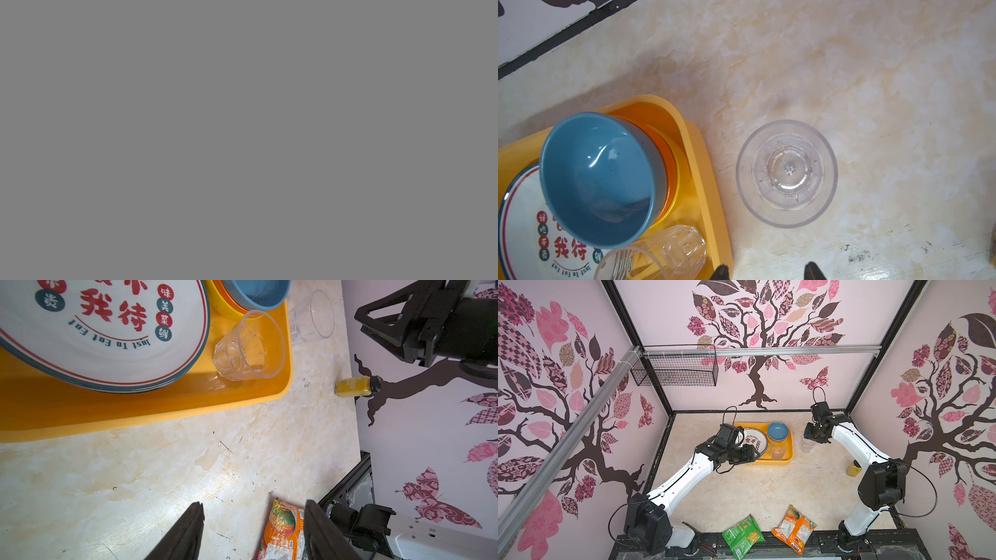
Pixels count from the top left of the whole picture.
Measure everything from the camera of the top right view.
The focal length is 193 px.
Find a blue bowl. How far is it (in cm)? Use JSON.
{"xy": [599, 178], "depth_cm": 20.8}
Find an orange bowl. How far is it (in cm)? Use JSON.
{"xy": [668, 155], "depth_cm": 19.4}
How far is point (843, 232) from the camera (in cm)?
23.6
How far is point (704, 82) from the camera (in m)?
0.264
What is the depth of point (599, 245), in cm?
17.9
